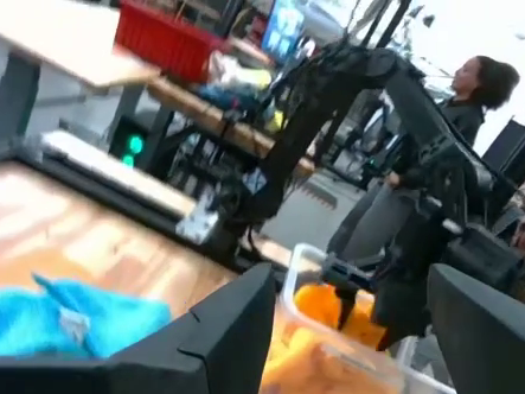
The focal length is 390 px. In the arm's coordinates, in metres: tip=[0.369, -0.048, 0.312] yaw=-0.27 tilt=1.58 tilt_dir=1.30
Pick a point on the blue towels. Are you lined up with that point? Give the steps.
Blue towels: pixel (46, 321)
Spot straight below the gripper: below the image
Offset right in the image: about -0.127 m
Offset up in the image: about 0.139 m
Image right, in the arm's axes = (cos(yaw), sin(yaw)) = (cos(-0.27), sin(-0.27)) = (0.964, -0.267)
Image up, in the arm's axes = (-sin(yaw), cos(yaw)) = (0.267, 0.964)
Move = offset right * image right + offset up * image up = -0.127 * (0.964, -0.267) + 0.139 * (0.267, 0.964) = (-0.085, 0.168) m
Goal = tip + move = (0.369, -0.048) + (-0.085, 0.168) = (0.284, 0.120) m
Length of the move = sqrt((-0.085)^2 + 0.168^2) = 0.188 m
Lined up (within 0.02 m)? 0.188 >= 0.02, so no
